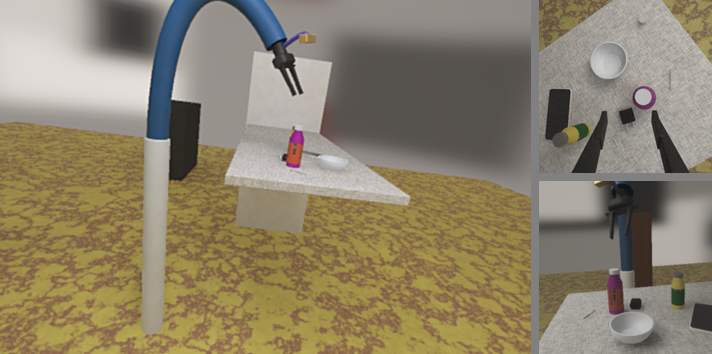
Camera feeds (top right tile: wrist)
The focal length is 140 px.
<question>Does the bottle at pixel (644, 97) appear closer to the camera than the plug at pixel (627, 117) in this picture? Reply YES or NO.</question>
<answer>YES</answer>
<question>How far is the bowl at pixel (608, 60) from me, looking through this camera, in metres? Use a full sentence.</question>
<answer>The bowl at pixel (608, 60) sits 0.415 metres from the camera.</answer>
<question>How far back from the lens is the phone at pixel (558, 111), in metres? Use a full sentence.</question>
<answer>The depth of the phone at pixel (558, 111) is 0.420 metres.</answer>
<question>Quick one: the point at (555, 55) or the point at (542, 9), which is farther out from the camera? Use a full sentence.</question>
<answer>Between the point at (542, 9) and the point at (555, 55), the object deeper in the scene is the point at (542, 9).</answer>
